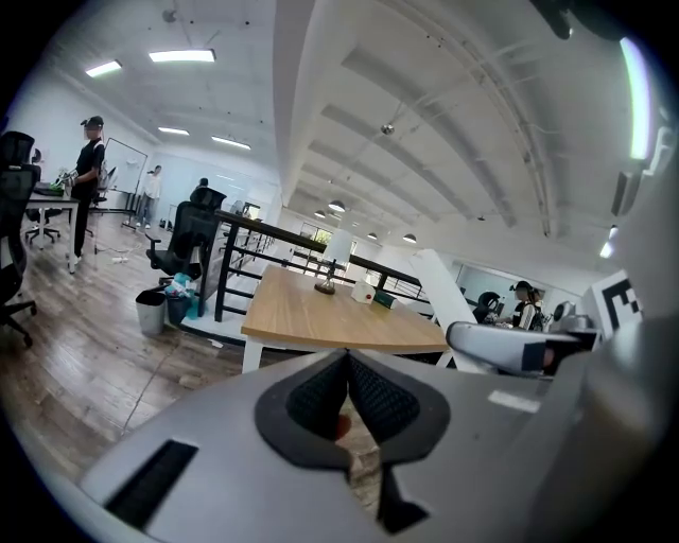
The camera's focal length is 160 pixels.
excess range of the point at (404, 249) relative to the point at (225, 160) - 2.54 m
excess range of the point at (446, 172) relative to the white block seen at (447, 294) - 2.99 m
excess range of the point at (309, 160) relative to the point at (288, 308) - 4.04 m
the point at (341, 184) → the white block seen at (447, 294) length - 6.24 m
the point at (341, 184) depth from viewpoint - 5.49 m
